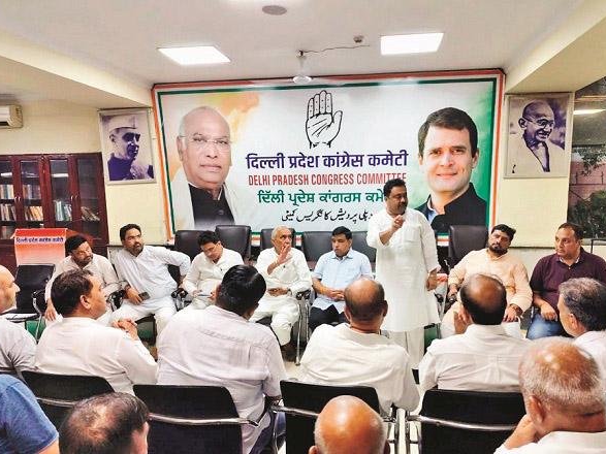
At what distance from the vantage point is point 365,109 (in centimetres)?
473

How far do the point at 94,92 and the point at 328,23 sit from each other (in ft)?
8.61

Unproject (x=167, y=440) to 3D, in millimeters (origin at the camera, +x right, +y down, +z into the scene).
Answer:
(-522, 826, 1589)

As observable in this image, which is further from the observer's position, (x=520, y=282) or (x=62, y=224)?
(x=62, y=224)

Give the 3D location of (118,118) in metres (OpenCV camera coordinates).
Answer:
(-2.29, -1.36, 5.13)

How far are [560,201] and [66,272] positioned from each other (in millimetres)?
4721

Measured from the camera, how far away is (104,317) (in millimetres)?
3413

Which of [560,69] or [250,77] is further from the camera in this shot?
[250,77]

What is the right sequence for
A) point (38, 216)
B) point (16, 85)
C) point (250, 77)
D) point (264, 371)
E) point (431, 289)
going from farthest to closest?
1. point (38, 216)
2. point (250, 77)
3. point (16, 85)
4. point (431, 289)
5. point (264, 371)

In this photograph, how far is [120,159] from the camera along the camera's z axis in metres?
5.20

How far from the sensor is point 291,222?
16.7ft

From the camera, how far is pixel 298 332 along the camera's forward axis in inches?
132

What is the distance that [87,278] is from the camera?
1905 millimetres

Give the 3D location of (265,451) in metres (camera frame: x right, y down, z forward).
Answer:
(-0.16, 0.98, 1.77)

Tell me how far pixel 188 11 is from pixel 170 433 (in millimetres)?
2657

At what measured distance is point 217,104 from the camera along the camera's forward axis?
4.98 m

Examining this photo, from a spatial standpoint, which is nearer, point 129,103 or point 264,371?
point 264,371

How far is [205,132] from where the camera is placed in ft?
16.6

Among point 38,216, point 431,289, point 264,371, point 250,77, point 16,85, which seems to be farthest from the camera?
point 38,216

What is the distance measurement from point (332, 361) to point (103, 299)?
45.3 inches

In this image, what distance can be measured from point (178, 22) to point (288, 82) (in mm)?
1894

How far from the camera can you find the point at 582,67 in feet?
11.0

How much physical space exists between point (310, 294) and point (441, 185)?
221cm
